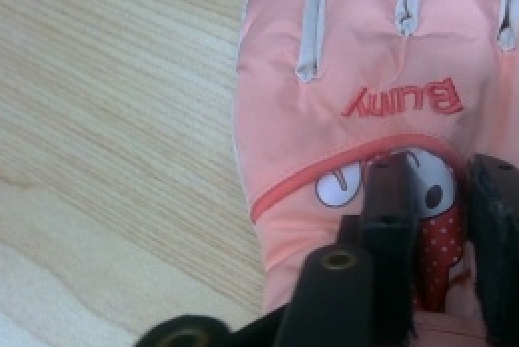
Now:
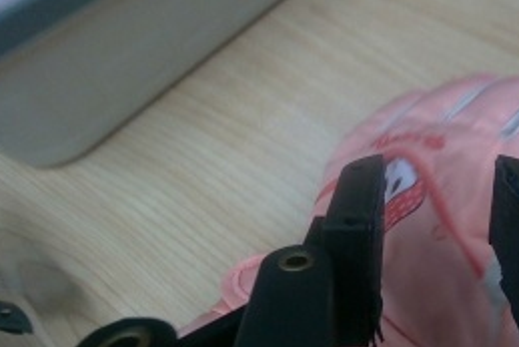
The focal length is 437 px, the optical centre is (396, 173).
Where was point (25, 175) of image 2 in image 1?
out of view
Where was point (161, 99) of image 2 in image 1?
out of view
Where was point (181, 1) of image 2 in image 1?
out of view
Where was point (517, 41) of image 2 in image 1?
out of view
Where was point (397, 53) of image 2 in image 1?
out of view
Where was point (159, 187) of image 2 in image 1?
out of view
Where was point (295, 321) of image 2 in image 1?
on the gripper
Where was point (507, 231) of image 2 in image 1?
on the gripper
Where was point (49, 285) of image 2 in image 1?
out of view
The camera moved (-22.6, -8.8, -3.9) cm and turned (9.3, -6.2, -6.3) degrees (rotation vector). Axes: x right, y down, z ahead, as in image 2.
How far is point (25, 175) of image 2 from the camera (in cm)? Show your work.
Match in image 1: out of view, so can't triangulate
Estimated depth ≈ 23.7 cm
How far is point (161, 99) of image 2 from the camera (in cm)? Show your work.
Match in image 1: out of view, so can't triangulate
Estimated depth ≈ 26.3 cm
